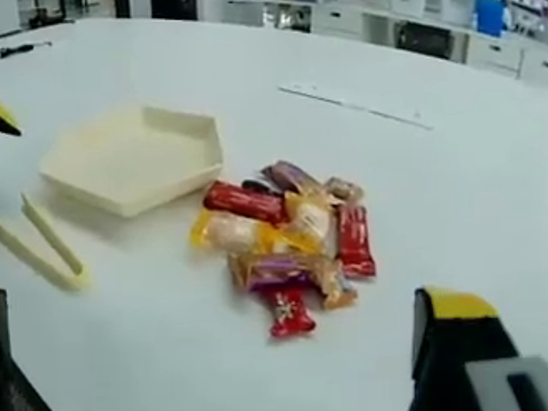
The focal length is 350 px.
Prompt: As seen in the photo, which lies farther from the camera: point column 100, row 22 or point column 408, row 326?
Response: It's point column 100, row 22.

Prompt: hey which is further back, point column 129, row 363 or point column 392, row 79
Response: The farther one is point column 392, row 79.

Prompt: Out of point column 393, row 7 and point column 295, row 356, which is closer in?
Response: Point column 295, row 356, by the look of it.

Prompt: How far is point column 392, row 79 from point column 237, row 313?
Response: Looks like 26.1 inches.

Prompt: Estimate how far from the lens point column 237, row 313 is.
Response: That's 9.6 inches.

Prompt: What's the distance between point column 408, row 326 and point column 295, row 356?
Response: ~3.5 inches

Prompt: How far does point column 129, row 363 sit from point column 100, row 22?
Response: Just about 69.4 inches.

